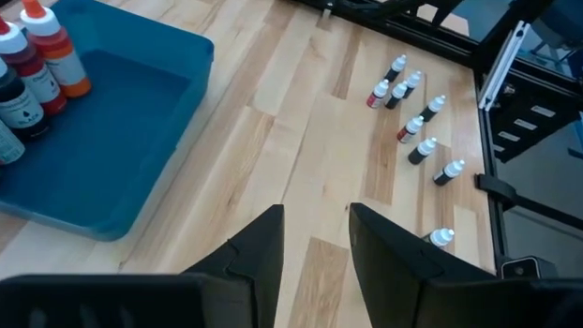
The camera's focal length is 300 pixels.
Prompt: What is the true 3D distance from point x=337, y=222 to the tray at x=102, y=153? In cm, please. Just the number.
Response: 27.6

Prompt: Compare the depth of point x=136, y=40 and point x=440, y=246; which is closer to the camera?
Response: point x=440, y=246

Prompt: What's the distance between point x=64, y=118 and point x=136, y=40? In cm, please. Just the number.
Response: 13.2

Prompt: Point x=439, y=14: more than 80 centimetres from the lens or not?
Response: No.

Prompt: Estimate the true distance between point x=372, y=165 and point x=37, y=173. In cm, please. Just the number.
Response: 38.3

